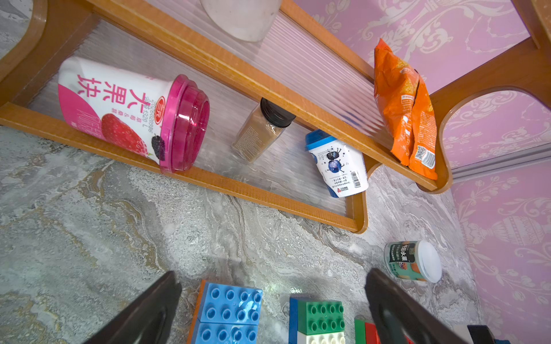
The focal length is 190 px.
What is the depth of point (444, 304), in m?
0.46
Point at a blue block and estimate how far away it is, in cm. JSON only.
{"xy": [230, 305], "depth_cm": 20.3}
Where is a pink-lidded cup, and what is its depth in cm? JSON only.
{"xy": [146, 113], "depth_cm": 17.3}
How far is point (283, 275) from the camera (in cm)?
28.4
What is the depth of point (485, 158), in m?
0.66
